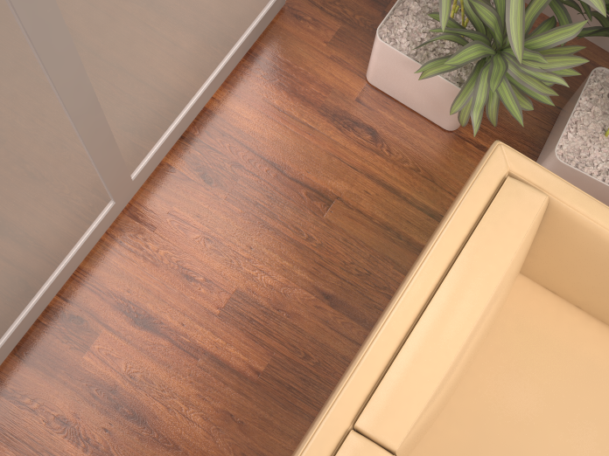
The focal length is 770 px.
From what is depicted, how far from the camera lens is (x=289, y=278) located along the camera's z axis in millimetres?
2788

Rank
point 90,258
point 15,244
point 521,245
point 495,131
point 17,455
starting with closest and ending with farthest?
point 521,245 → point 15,244 → point 17,455 → point 90,258 → point 495,131

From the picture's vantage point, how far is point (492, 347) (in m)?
2.33

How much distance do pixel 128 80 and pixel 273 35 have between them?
955 mm

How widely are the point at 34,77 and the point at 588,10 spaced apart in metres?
1.74

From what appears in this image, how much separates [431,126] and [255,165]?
2.32ft

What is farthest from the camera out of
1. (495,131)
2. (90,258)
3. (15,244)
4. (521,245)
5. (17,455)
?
(495,131)

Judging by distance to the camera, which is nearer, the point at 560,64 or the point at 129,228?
the point at 560,64

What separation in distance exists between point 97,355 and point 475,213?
4.61 feet

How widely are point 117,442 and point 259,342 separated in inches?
22.7

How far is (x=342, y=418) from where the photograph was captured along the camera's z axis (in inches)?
73.0

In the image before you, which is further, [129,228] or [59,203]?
[129,228]

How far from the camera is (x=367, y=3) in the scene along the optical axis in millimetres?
3181

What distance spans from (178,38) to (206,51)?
0.27m

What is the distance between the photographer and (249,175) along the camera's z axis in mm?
2910

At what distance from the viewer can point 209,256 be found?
2799 millimetres

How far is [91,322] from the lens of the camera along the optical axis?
2701 millimetres

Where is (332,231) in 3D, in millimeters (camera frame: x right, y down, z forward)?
(106, 12, 2855)

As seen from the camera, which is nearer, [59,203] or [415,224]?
[59,203]

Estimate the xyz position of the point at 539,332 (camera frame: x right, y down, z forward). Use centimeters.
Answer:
(73, 32, 235)

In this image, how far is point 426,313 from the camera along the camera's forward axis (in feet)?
6.34

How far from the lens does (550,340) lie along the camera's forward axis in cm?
234

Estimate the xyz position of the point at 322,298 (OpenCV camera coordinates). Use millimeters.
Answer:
(65, 254, 2771)
